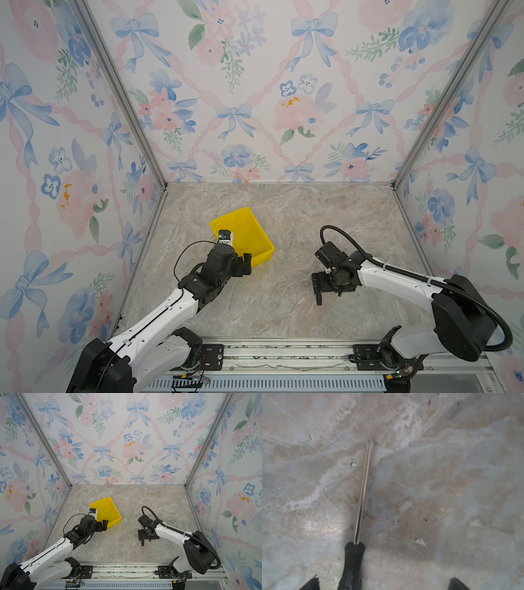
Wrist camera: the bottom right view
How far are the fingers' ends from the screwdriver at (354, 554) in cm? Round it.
roughly 3 cm
